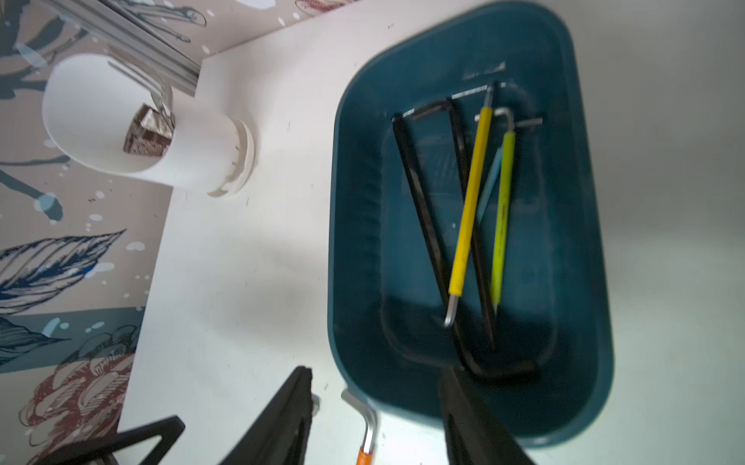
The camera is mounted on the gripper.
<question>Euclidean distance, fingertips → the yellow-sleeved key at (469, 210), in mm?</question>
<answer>149 millimeters.</answer>
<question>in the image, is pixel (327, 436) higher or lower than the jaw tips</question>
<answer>Lower.</answer>
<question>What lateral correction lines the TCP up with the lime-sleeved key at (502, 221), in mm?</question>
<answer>Right 99 millimeters.</answer>
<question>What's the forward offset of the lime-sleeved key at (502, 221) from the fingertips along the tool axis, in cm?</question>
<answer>12.0 centimeters.</answer>
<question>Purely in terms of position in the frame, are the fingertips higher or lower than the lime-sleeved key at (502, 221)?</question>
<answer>Lower.</answer>
